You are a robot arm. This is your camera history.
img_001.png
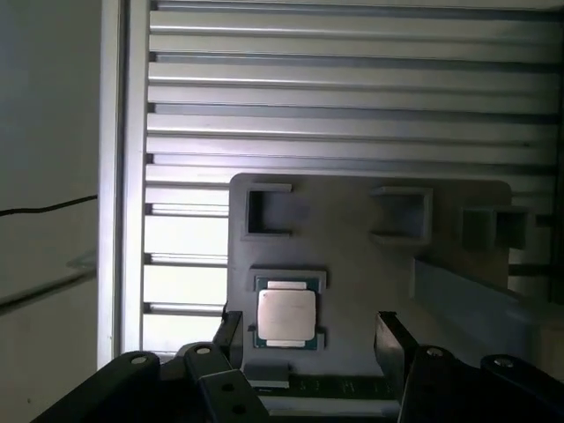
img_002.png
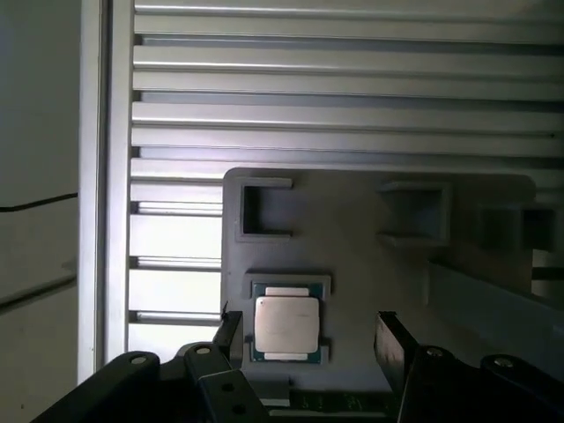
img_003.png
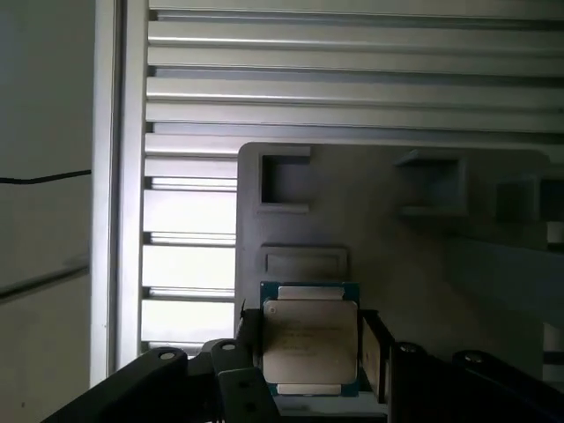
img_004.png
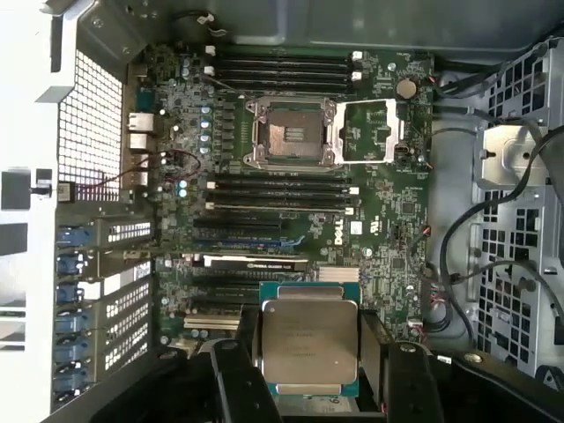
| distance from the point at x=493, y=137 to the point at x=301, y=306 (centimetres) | 23.2 |
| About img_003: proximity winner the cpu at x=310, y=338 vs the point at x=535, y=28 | cpu at x=310, y=338 |
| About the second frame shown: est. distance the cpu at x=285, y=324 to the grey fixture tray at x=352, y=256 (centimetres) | 6.5 |
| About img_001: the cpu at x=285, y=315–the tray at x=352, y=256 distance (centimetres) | 6.8 |
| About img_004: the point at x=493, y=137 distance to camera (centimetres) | 28.2 |
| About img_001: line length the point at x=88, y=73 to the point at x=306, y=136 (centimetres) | 113.1 |
